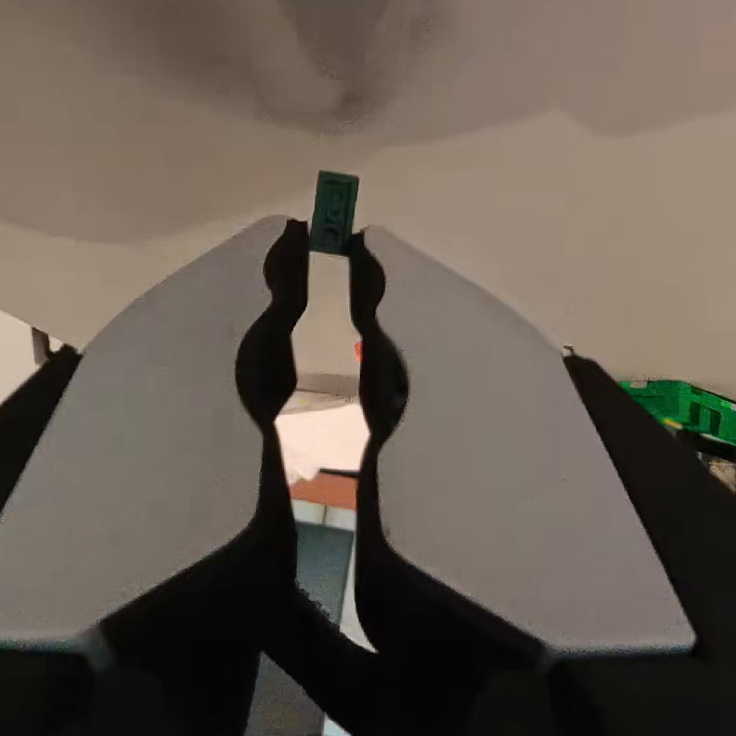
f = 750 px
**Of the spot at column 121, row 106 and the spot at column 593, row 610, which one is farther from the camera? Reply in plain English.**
The spot at column 121, row 106 is the farther one.

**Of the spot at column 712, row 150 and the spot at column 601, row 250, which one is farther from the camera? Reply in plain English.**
The spot at column 601, row 250 is the farther one.

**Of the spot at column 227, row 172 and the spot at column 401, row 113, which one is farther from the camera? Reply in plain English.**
The spot at column 227, row 172 is the farther one.

